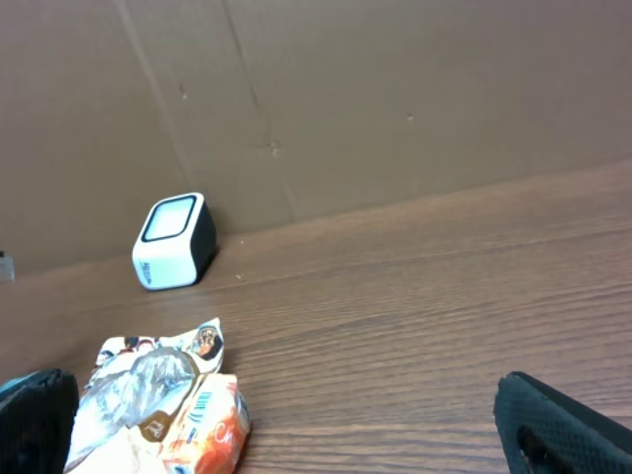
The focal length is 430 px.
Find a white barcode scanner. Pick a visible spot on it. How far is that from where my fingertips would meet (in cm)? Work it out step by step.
Where the fingertips would meet: pixel (292, 392), depth ≈ 9.5 cm
White barcode scanner: pixel (175, 244), depth ≈ 55.8 cm
Forward = object depth − fingertip depth = 55.8 − 9.5 = 46.3 cm
Right of the fingertips ≈ -15.4 cm
Down from the fingertips ≈ -2.3 cm
Distance = √(forward² + right² + down²) = √(46.3² + (-15.4)² + (-2.3)²) = 48.8 cm
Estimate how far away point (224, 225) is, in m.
0.696
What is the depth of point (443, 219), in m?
0.538
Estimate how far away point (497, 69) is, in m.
0.520
